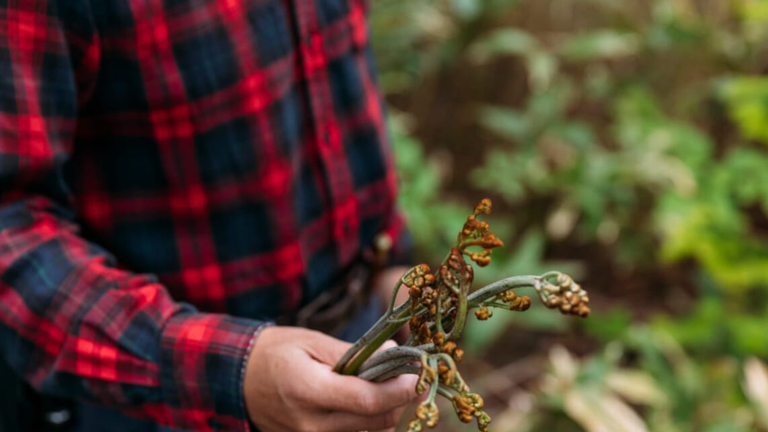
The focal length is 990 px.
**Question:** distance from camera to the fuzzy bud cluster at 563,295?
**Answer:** 720 millimetres

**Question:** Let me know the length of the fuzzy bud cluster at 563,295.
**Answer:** 42 millimetres

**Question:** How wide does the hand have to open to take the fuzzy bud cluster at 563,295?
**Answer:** 25 millimetres

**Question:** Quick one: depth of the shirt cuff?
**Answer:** 905 millimetres

